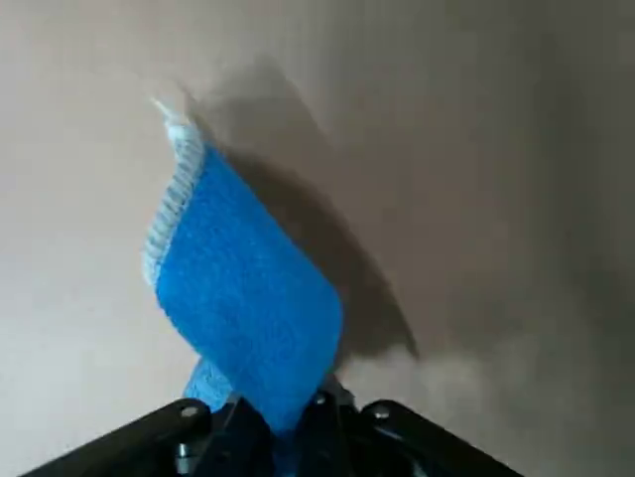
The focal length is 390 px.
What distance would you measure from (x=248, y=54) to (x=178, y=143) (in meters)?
0.039

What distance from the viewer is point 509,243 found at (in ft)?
0.402

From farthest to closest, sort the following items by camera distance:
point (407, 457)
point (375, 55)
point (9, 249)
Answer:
point (9, 249), point (375, 55), point (407, 457)

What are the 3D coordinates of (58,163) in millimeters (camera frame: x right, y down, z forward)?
(-109, -34, 160)

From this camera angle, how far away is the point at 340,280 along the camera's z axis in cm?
14.4

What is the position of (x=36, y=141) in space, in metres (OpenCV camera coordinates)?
(-0.117, -0.042, 0.158)

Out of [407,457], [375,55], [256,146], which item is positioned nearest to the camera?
[407,457]

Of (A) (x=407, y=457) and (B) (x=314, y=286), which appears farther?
(B) (x=314, y=286)

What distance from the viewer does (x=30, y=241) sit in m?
0.183

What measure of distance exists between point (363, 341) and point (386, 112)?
8.6 centimetres

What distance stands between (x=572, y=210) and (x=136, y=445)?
0.439 ft

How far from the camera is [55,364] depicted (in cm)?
21.5

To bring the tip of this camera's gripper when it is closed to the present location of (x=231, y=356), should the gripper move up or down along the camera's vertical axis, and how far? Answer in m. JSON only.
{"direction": "up", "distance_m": 0.020}

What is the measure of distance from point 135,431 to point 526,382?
13.0cm

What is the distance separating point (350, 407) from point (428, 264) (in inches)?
2.12

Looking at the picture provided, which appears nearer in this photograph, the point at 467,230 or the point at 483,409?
the point at 467,230

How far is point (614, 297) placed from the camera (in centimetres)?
12.0

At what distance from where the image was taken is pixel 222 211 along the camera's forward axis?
109 millimetres

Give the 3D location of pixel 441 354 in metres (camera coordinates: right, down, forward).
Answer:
(0.046, 0.042, 0.145)

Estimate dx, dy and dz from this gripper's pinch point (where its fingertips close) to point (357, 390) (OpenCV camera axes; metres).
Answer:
(0.025, 0.011, 0.007)

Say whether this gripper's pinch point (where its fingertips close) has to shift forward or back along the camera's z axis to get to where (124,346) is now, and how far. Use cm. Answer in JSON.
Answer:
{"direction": "forward", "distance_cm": 3.7}

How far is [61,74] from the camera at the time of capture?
0.143 meters

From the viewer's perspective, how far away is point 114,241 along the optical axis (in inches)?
6.62

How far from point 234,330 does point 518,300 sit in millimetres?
93

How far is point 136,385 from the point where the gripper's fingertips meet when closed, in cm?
10.3

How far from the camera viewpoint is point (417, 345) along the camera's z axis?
14.7 cm

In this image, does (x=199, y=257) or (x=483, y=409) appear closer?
(x=199, y=257)
